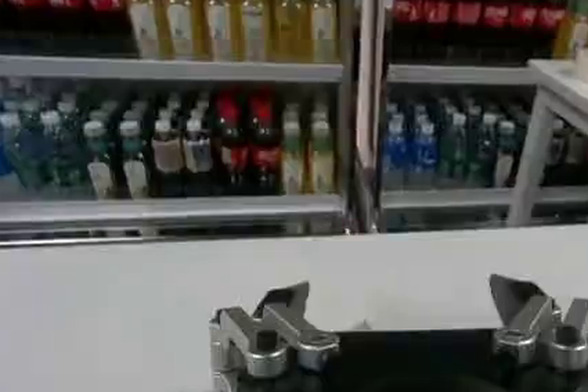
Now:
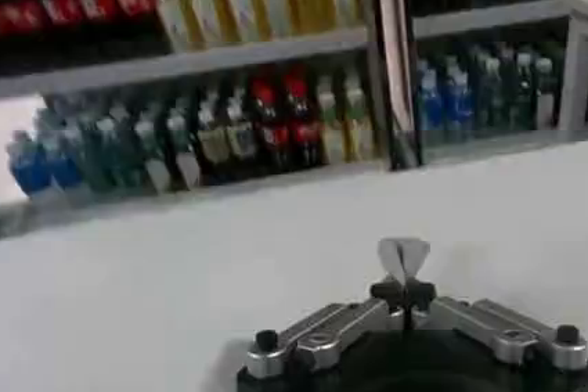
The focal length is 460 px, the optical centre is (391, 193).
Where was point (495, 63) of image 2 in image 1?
[462, 118]
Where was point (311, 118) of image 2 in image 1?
[273, 144]
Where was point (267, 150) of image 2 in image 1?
[223, 169]
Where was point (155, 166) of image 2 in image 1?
[98, 169]
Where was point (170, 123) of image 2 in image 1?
[123, 127]
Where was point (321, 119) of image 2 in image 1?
[283, 147]
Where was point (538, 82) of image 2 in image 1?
[500, 143]
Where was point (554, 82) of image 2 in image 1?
[514, 145]
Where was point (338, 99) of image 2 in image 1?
[303, 129]
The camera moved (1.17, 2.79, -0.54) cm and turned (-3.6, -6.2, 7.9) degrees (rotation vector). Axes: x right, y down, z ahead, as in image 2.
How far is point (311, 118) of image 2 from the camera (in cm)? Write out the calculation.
Same point in image 1: (273, 144)
Lens distortion: small
With the camera's turn undone = (273, 144) rotated by (3.6, 6.2, -7.9) degrees = (317, 129)
Parallax in y = 129 - 118 = 11 px
Pixels from centre = 129 - 193 = -64 px
Depth = (focal length * move down - pixels from centre * move ahead) / parallax = (460 * 2.79 - (-64) * (-0.54)) / 11 = (1283.4 - 34.56) / 11 = 1248.84 / 11 = 113.5 cm
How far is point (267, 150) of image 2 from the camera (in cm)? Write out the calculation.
Same point in image 1: (223, 169)
Lens distortion: small
With the camera's turn undone = (223, 169) rotated by (3.6, 6.2, -7.9) degrees = (273, 161)
Parallax in y = 161 - 150 = 11 px
Pixels from centre = 161 - 193 = -32 px
Depth = (focal length * move down - pixels from centre * move ahead) / parallax = (460 * 2.79 - (-32) * (-0.54)) / 11 = (1283.4 - 17.28) / 11 = 1266.12 / 11 = 115.1 cm
